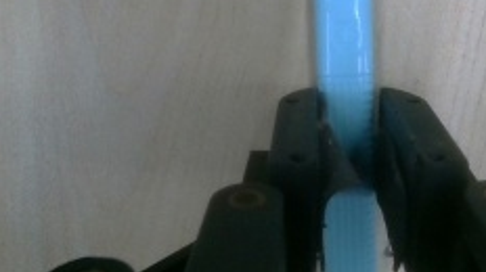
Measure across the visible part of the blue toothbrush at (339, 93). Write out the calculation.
Actual span: about 1.1 cm
Edges: (321, 94), (373, 93)
Apparent span = sqrt((373 - 321)^2 + (94 - 93)^2) = 52 px
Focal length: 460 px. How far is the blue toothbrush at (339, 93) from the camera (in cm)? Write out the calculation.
Distance = focal length * actual span / apparent span = 460 * 1.1 / 52 = 9.7 cm
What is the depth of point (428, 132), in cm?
7.7
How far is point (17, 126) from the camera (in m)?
0.114
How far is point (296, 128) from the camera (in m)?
0.079
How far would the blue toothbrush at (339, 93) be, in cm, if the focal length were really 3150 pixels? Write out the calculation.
Distance = focal length * actual span / apparent span = 3150 * 1.1 / 52 = 66.6 cm
